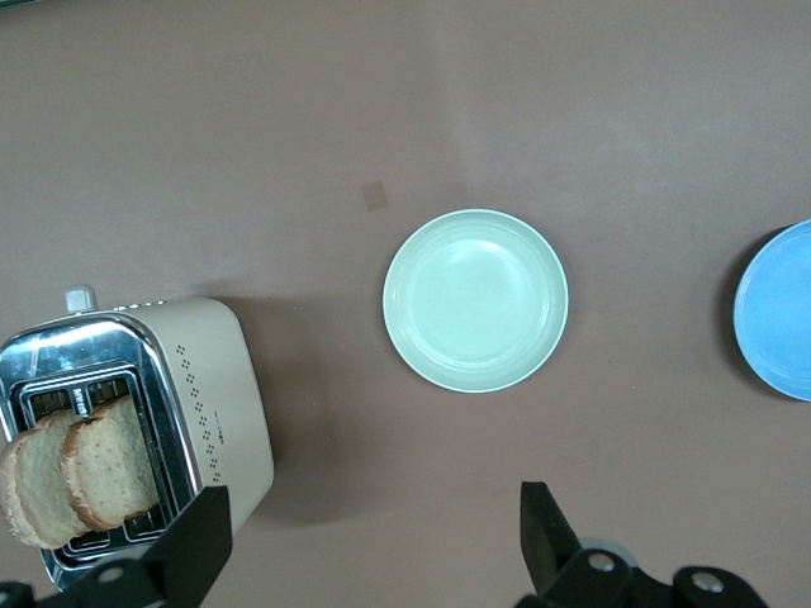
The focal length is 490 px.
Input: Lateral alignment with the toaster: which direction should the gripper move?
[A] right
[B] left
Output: B
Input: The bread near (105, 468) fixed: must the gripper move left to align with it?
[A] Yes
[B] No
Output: A
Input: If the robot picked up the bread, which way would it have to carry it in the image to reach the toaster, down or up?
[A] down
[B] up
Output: B
